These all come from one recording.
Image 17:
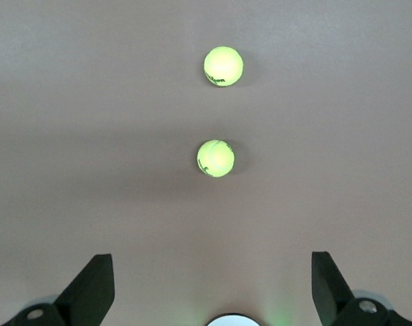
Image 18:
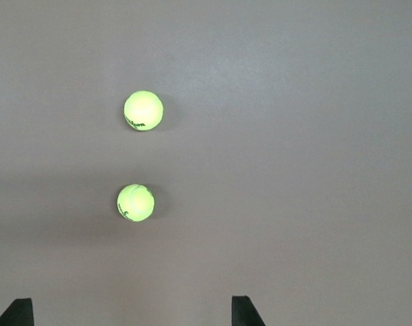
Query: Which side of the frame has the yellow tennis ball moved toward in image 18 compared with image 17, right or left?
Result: Left.
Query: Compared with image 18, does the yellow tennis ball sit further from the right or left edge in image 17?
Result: Left.
